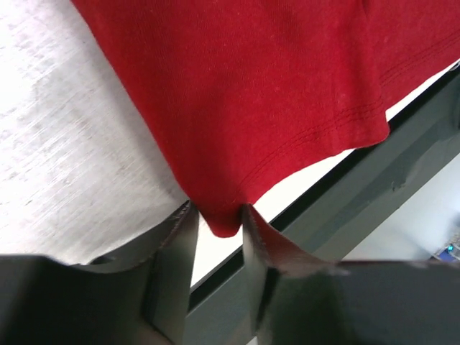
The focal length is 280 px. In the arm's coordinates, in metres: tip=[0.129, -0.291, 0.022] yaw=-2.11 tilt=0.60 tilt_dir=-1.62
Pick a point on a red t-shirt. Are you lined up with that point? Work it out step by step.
Red t-shirt: at (251, 94)
Going straight down, the gripper lands at: (219, 208)
Error right in the picture ≈ 0.018 m
Error up in the picture ≈ 0.057 m
Picture right, in the arm's axes = (cos(yaw), sin(yaw)) = (cos(-2.11), sin(-2.11)) = (-0.513, -0.858)
Picture up, in the arm's axes = (-sin(yaw), cos(yaw)) = (0.858, -0.513)
Move = error right × picture right + error up × picture up = 0.018 × (-0.513, -0.858) + 0.057 × (0.858, -0.513) = (0.040, -0.045) m
Goal = tip + move = (0.129, -0.291) + (0.040, -0.045) = (0.169, -0.336) m
Distance to move = √(0.040² + (-0.045)²) = 0.060 m
Lined up (within 0.02 m)? 0.060 ≥ 0.02, so no
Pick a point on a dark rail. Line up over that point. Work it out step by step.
Dark rail: at (374, 187)
Going straight down, the gripper lands at: (219, 208)
Error right in the picture ≈ 0.166 m
Error up in the picture ≈ -0.057 m, ignoring height (the point only appears above the landing spot because of the viewpoint)
Picture right, in the arm's axes = (cos(yaw), sin(yaw)) = (cos(-2.11), sin(-2.11)) = (-0.513, -0.858)
Picture up, in the arm's axes = (-sin(yaw), cos(yaw)) = (0.858, -0.513)
Move = error right × picture right + error up × picture up = 0.166 × (-0.513, -0.858) + (-0.057) × (0.858, -0.513) = (-0.134, -0.113) m
Goal = tip + move = (0.129, -0.291) + (-0.134, -0.113) = (-0.005, -0.404) m
Distance to move = √((-0.134)² + (-0.113)²) = 0.175 m
Lined up to begin with (within 0.02 m)? 0.175 ≥ 0.02, so no
